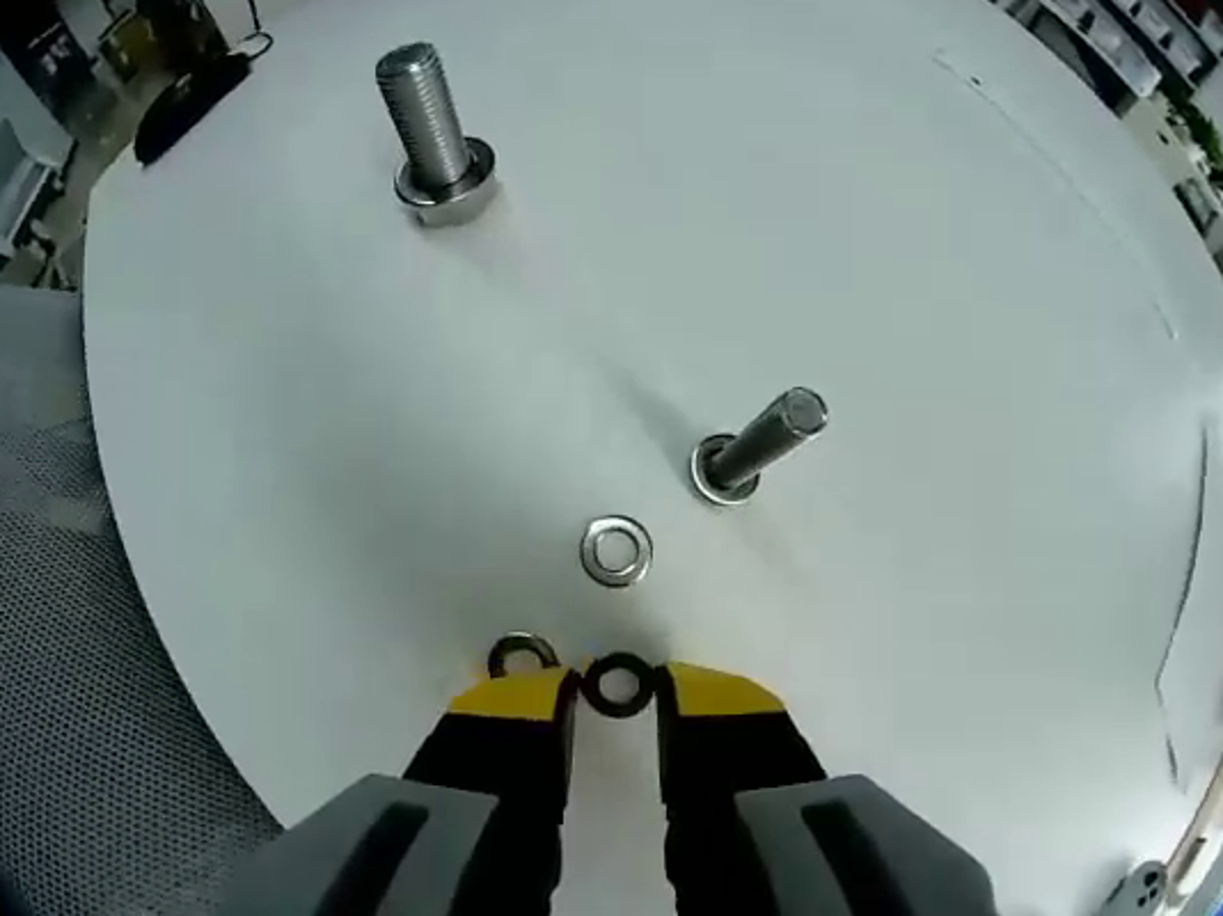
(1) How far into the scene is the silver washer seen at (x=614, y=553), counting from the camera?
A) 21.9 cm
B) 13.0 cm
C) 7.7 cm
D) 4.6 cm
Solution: B
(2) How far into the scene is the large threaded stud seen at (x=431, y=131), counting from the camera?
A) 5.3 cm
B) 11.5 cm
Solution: B
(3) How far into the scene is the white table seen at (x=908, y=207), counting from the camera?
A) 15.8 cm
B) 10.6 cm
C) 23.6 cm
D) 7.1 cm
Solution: A
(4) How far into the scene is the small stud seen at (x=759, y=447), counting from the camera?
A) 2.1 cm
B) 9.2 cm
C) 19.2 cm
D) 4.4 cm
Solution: B
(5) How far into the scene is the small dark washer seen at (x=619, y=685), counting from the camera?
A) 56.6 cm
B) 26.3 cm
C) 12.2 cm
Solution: C
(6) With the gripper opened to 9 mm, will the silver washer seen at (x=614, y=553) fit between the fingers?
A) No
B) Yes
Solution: A
